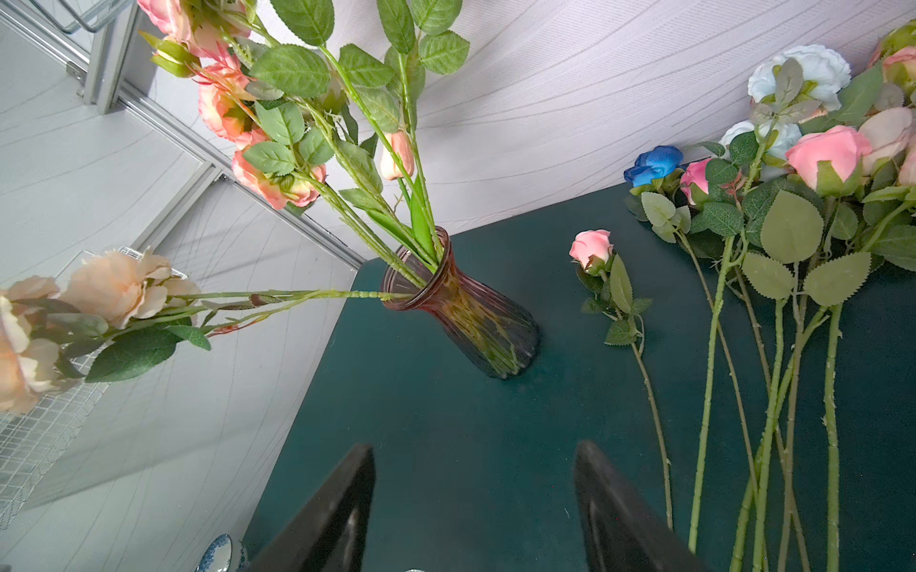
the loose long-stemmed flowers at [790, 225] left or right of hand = right
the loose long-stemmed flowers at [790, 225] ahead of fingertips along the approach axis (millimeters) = 223
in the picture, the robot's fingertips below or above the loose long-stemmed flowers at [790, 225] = below
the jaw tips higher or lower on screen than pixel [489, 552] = higher
